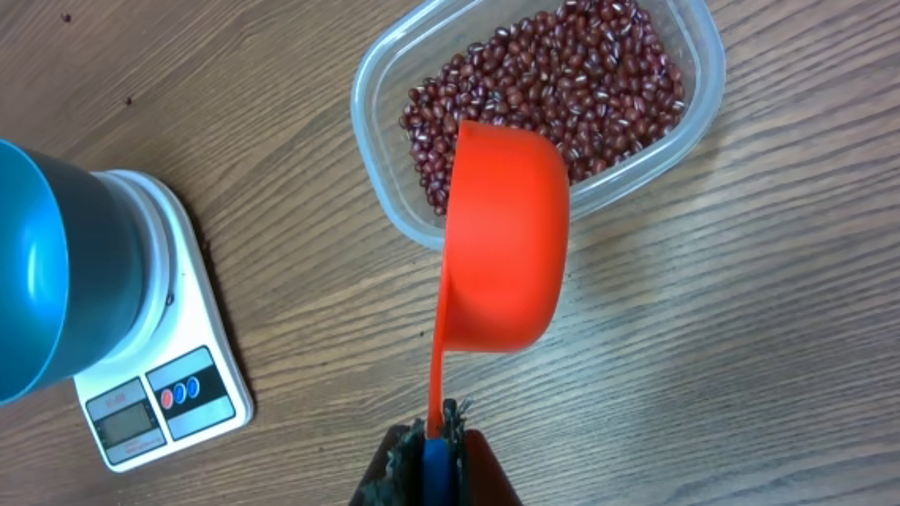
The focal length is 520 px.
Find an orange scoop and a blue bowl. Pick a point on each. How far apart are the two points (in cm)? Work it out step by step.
Orange scoop: pixel (506, 226), depth ≈ 11.9 cm
Blue bowl: pixel (46, 266), depth ≈ 38.7 cm
Gap in the image plane ≈ 32.1 cm
Depth gap = 38.7 - 11.9 = 26.8 cm
Total distance = √(gap in the image plane² + depth gap²) = √(32.1² + 26.8²) = 41.8 cm
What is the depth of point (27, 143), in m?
0.469
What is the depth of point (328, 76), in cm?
34.7
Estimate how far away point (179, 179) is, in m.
0.397
